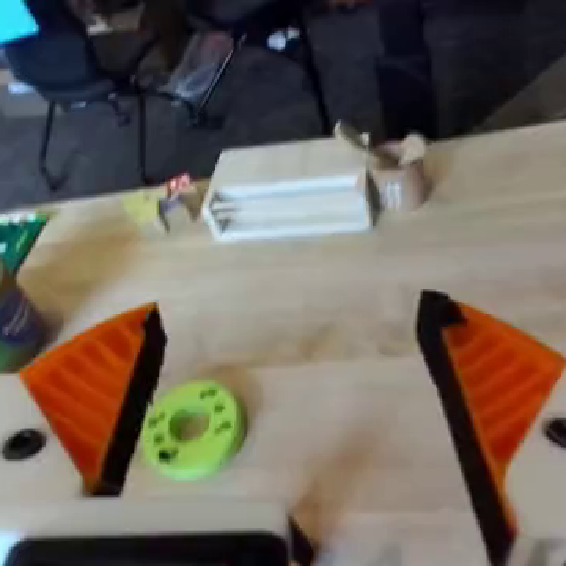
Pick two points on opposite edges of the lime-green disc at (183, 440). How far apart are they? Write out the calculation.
Physical size ≈ 8.6 cm
Edges: (155, 468), (230, 394)
Size in the image = sqrt((230 - 155)^2 + (468 - 394)^2) = 105 px
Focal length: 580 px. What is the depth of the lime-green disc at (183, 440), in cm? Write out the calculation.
Depth = focal length * physical size / size in the image = 580 * 8.6 / 105 = 47.5 cm
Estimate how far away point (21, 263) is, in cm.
75.0
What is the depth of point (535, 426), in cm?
14.8
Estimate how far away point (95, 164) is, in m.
2.62
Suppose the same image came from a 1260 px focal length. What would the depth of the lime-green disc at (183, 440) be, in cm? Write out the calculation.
Depth = focal length * physical size / size in the image = 1260 * 8.6 / 105 = 103.2 cm
